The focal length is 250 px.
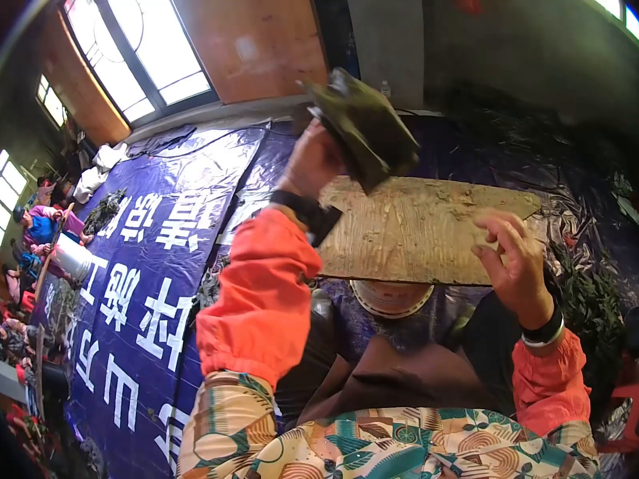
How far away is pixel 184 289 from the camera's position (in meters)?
1.080

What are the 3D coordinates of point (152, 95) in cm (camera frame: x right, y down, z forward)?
(-185.8, -155.9, 186.3)

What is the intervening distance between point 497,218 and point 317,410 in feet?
1.279

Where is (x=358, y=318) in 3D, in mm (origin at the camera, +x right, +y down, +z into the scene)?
(137, 285, 842)

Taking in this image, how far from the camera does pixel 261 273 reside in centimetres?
27.5

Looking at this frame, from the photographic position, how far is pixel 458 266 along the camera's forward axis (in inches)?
18.93

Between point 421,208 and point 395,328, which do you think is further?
point 395,328

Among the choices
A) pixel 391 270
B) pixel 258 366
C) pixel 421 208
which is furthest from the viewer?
pixel 421 208

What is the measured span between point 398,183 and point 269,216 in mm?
431

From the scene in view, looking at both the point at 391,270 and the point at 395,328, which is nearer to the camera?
the point at 391,270

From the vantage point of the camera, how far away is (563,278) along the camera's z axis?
66.2 centimetres

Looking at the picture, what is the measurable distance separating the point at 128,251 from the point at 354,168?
1.753m

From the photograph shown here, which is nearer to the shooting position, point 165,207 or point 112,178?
point 165,207

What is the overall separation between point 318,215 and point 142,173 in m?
2.360

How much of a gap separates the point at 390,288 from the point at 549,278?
40.5cm

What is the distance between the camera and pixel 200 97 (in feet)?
6.068

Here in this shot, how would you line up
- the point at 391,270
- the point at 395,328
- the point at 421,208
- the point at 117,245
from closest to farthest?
the point at 391,270, the point at 421,208, the point at 395,328, the point at 117,245

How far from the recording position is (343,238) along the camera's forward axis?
573mm

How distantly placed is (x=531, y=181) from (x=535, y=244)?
1.257m

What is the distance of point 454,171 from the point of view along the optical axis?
3.523ft

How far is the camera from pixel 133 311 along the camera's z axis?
42.66 inches

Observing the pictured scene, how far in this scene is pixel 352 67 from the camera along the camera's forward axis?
1.323 meters

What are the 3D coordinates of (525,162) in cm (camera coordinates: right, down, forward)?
(120.4, -46.0, 100.7)
